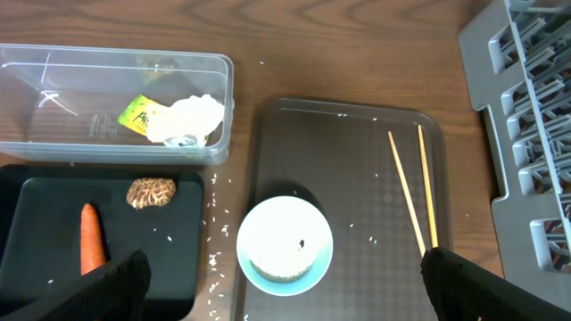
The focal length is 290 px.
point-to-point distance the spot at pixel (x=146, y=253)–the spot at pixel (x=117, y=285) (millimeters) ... 354
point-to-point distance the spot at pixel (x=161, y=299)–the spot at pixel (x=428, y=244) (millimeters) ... 376
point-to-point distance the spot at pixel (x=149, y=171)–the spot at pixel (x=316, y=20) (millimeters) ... 378
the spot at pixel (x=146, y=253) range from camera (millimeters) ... 387
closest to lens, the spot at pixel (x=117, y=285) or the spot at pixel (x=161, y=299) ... spot at pixel (x=117, y=285)
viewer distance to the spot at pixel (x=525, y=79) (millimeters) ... 395
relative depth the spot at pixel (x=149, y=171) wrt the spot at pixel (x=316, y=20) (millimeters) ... -112
